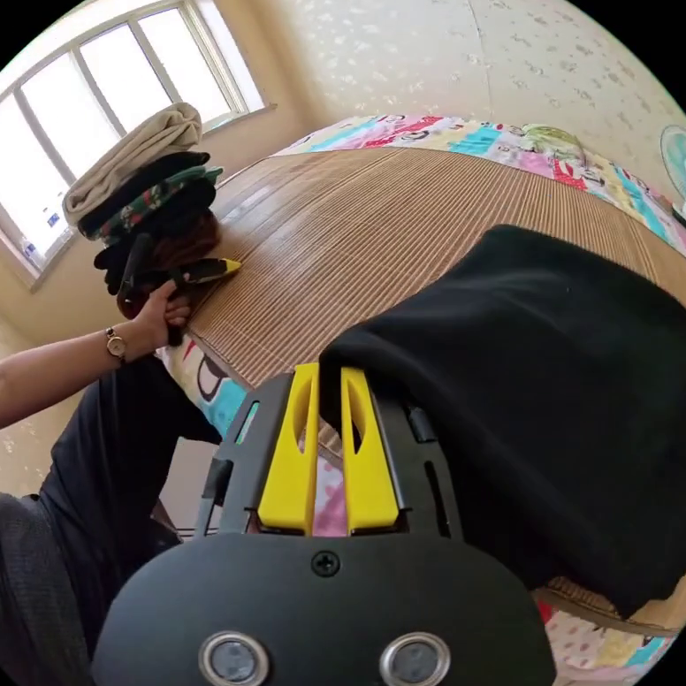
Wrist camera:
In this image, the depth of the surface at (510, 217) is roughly 0.359 metres.
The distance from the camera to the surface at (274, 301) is 0.343 metres.
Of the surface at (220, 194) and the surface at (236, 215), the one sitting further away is the surface at (220, 194).
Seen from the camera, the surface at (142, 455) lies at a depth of 0.337 metres.
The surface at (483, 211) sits 0.380 metres from the camera.
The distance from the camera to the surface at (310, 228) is 0.452 metres.
